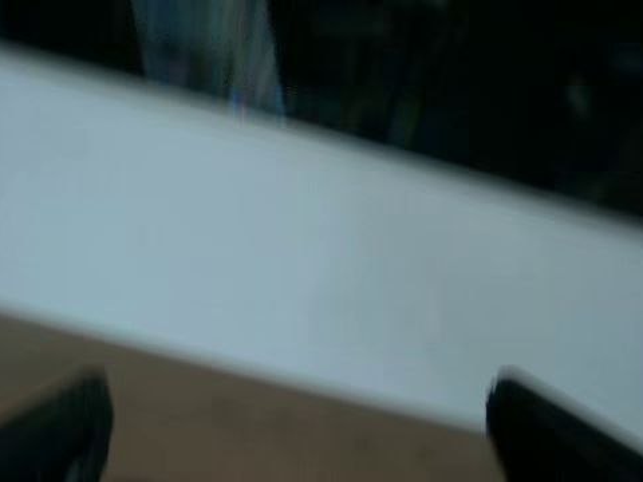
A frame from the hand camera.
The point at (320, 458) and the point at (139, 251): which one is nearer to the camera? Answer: point at (320, 458)
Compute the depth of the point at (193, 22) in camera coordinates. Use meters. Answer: 0.586
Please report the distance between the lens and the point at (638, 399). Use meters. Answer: 0.722
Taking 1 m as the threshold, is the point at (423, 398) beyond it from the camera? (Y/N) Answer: N
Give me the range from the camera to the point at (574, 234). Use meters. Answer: 0.662
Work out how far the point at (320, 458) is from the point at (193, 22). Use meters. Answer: 0.590
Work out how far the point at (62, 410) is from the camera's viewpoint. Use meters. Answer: 0.080
